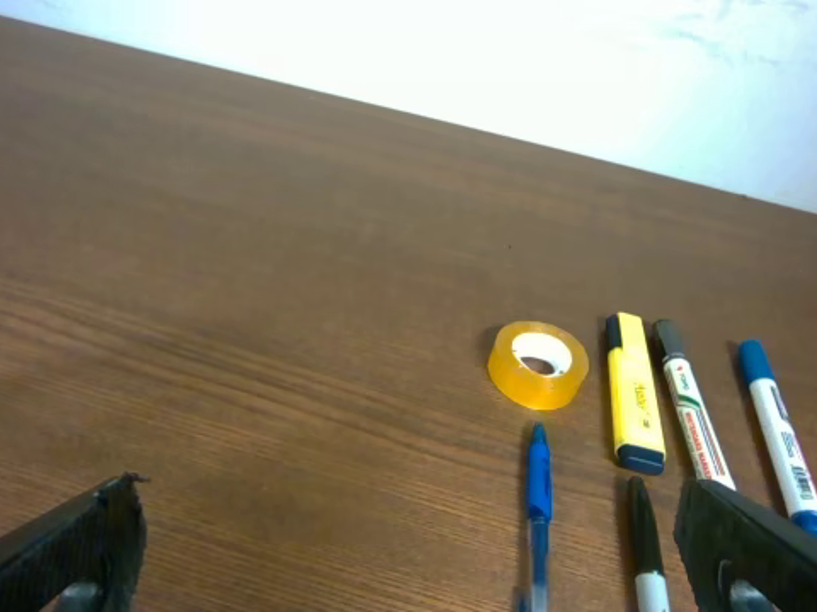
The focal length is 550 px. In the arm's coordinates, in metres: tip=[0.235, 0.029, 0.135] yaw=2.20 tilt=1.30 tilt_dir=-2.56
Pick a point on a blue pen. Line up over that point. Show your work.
Blue pen: pixel (540, 481)
Spot straight below the gripper: below the image
Gap right in the image ≈ 0.082 m
Gap up in the image ≈ 0.097 m
Image right, in the arm's axes = (cos(yaw), sin(yaw)) = (cos(2.20), sin(2.20)) = (-0.589, 0.808)
Image up, in the arm's axes = (-sin(yaw), cos(yaw)) = (-0.808, -0.589)
Move = gap right * image right + gap up * image up = 0.082 * (-0.589, 0.808) + 0.097 * (-0.808, -0.589) = (-0.127, 0.009) m
New position = tip + move = (0.235, 0.029) + (-0.127, 0.009) = (0.108, 0.038) m
Distance to move = sqrt((-0.127)^2 + 0.009^2) = 0.127 m
Lined up before the move (within 0.02 m)? 0.127 >= 0.02, so no
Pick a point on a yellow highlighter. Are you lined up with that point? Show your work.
Yellow highlighter: pixel (637, 427)
Spot straight below the gripper: below the image
Gap right in the image ≈ 0.141 m
Gap up in the image ≈ 0.134 m
Image right, in the arm's axes = (cos(yaw), sin(yaw)) = (cos(2.20), sin(2.20)) = (-0.589, 0.808)
Image up, in the arm's axes = (-sin(yaw), cos(yaw)) = (-0.808, -0.589)
Move = gap right * image right + gap up * image up = 0.141 * (-0.589, 0.808) + 0.134 * (-0.808, -0.589) = (-0.191, 0.035) m
New position = tip + move = (0.235, 0.029) + (-0.191, 0.035) = (0.044, 0.064) m
Distance to move = sqrt((-0.191)^2 + 0.035^2) = 0.194 m
Lined up (within 0.02 m)? 0.194 >= 0.02, so no
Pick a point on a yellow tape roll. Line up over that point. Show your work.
Yellow tape roll: pixel (535, 345)
Spot straight below the gripper: below the image
Gap right in the image ≈ 0.092 m
Gap up in the image ≈ 0.188 m
Image right, in the arm's axes = (cos(yaw), sin(yaw)) = (cos(2.20), sin(2.20)) = (-0.589, 0.808)
Image up, in the arm's axes = (-sin(yaw), cos(yaw)) = (-0.808, -0.589)
Move = gap right * image right + gap up * image up = 0.092 * (-0.589, 0.808) + 0.188 * (-0.808, -0.589) = (-0.206, -0.036) m
New position = tip + move = (0.235, 0.029) + (-0.206, -0.036) = (0.029, -0.007) m
Distance to move = sqrt((-0.206)^2 + (-0.036)^2) = 0.209 m
Lined up before the move (within 0.02 m)? 0.209 >= 0.02, so no
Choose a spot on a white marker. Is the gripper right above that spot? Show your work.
White marker: pixel (702, 441)
Spot straight below the gripper: below the image
Gap right in the image ≈ 0.177 m
Gap up in the image ≈ 0.130 m
Image right, in the arm's axes = (cos(yaw), sin(yaw)) = (cos(2.20), sin(2.20)) = (-0.589, 0.808)
Image up, in the arm's axes = (-sin(yaw), cos(yaw)) = (-0.808, -0.589)
Move = gap right * image right + gap up * image up = 0.177 * (-0.589, 0.808) + 0.130 * (-0.808, -0.589) = (-0.209, 0.066) m
New position = tip + move = (0.235, 0.029) + (-0.209, 0.066) = (0.026, 0.095) m
Distance to move = sqrt((-0.209)^2 + 0.066^2) = 0.219 m
Lined up (within 0.02 m)? 0.219 >= 0.02, so no
